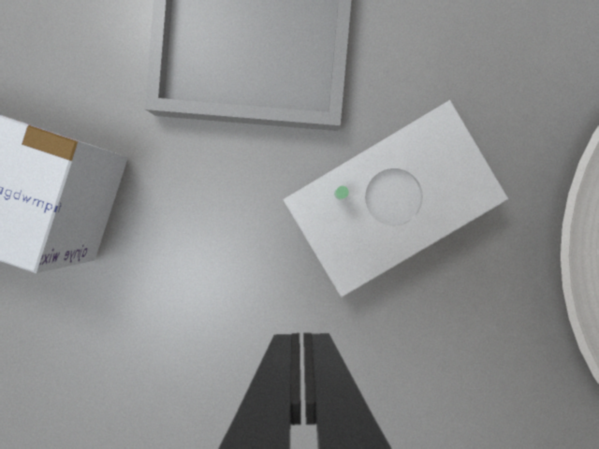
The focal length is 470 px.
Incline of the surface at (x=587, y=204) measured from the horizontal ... 38 degrees
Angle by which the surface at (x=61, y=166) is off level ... 1 degree
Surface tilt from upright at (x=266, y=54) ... 90 degrees
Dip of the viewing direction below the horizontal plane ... 88 degrees
